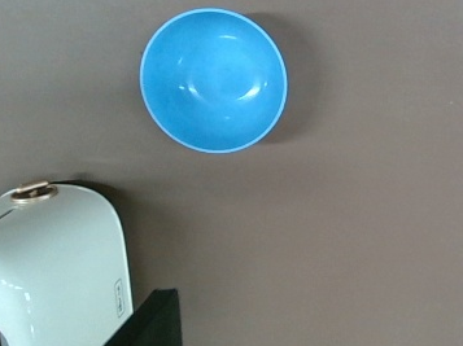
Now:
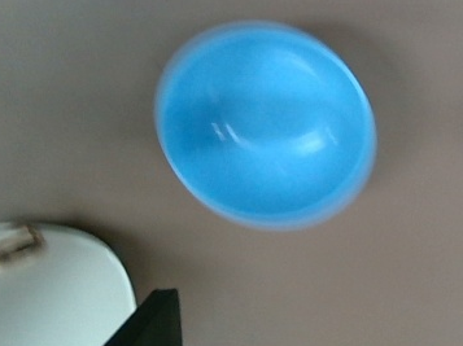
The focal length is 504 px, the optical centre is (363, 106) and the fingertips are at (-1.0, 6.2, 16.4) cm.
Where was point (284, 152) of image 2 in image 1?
[232, 104]
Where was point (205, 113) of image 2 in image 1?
[174, 79]
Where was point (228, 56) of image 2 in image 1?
[187, 34]
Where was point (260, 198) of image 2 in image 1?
[217, 139]
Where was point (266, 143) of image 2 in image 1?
[219, 98]
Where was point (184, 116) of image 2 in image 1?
[159, 81]
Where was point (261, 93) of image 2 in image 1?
[213, 63]
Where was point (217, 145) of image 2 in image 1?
[184, 102]
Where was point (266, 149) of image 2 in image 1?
[219, 103]
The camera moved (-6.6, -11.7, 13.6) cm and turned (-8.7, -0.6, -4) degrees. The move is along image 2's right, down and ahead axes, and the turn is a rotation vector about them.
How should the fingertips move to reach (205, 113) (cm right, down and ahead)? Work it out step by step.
In image 1: (174, 79)
Lens distortion: small
With the camera's turn undone = (174, 79) rotated by (8.7, 0.6, 4) degrees = (181, -12)
Shift in y = -12 - 113 = -125 px
Pixels from centre = -12 - 106 = -118 px
Depth = (focal length · move down - pixels from centre · move ahead) / shift = (504 · (-11.7) - (-118) · 13.6) / (-125) = (-5896.8 - (-1604.8)) / (-125) = -4292 / (-125) = 34.3 cm
Right of the camera = (x - centre x) · depth / focal length = (205 - 363) · 34.3 / 504 = -10.8 cm
Down from the camera = (y - centre y) · depth / focal length = (113 - 106) · 34.3 / 504 = 0.5 cm
From the fingertips = (right, down, depth) - fingertips = (-10.8, 0.5, 34.3) - (-1.0, 6.2, 16.4) = (-9.8, -5.7, 17.9) cm
If I closed now, would that point be between the fingertips? no
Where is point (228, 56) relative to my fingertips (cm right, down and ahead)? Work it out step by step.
In image 1: (187, 34)
Lens distortion: small
With the camera's turn undone = (187, 34) rotated by (8.7, 0.6, 4) degrees = (195, -59)
Shift in y = -59 - 56 = -115 px
Pixels from centre = -59 - 106 = -165 px
Depth = (focal length · move down - pixels from centre · move ahead) / shift = (504 · (-11.7) - (-165) · 13.6) / (-115) = (-5896.8 - (-2244)) / (-115) = -3652.8 / (-115) = 31.8 cm
Right of the camera = (x - centre x) · depth / focal length = (228 - 363) · 31.8 / 504 = -8.5 cm
Down from the camera = (y - centre y) · depth / focal length = (56 - 106) · 31.8 / 504 = -3.2 cm
From the fingertips = (right, down, depth) - fingertips = (-8.5, -3.2, 31.8) - (-1.0, 6.2, 16.4) = (-7.5, -9.4, 15.4) cm
If I closed now, would that point be between the fingertips? no
